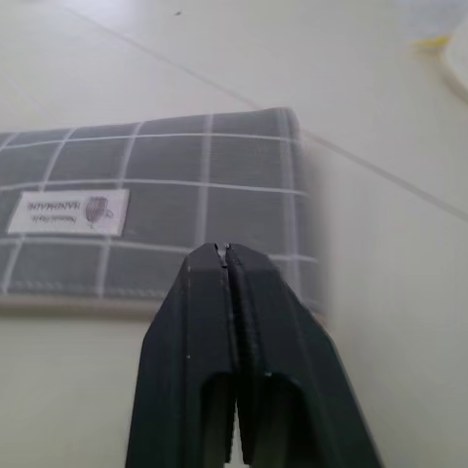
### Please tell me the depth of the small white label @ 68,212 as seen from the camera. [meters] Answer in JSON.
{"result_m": 0.176}

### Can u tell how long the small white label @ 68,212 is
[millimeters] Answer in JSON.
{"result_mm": 54}

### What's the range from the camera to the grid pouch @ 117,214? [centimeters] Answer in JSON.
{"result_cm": 17.4}

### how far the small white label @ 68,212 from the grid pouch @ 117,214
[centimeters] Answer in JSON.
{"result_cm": 2.3}

